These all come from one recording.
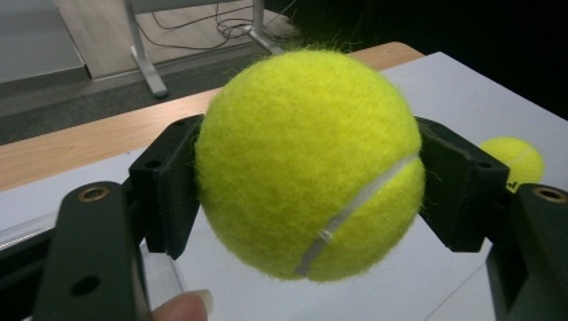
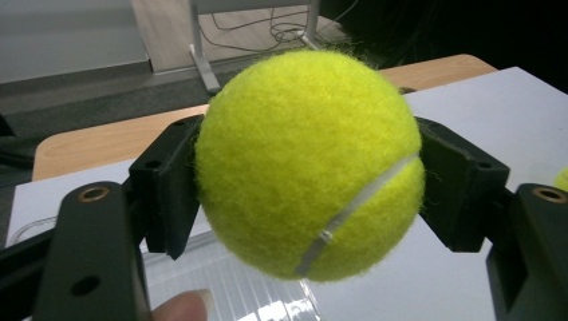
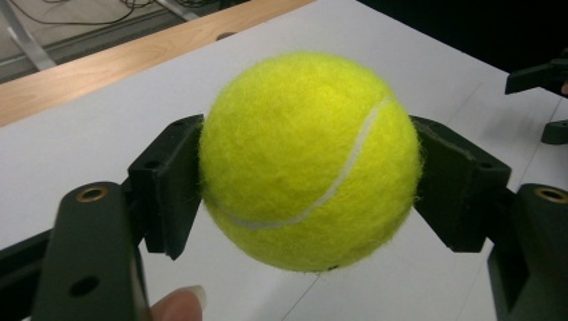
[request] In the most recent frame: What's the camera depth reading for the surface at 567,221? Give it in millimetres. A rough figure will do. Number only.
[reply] 61
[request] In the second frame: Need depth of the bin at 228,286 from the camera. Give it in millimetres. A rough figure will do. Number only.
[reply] 238
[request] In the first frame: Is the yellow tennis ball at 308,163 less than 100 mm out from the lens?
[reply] yes
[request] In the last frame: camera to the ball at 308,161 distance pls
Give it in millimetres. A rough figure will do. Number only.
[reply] 75
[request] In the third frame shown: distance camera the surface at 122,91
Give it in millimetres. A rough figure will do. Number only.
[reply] 319
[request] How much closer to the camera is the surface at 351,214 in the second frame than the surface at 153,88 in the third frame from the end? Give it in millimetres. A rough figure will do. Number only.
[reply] 1394
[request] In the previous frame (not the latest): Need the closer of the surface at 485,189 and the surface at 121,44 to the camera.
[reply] surface at 485,189
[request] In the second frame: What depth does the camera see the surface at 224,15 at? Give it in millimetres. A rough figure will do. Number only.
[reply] 2267
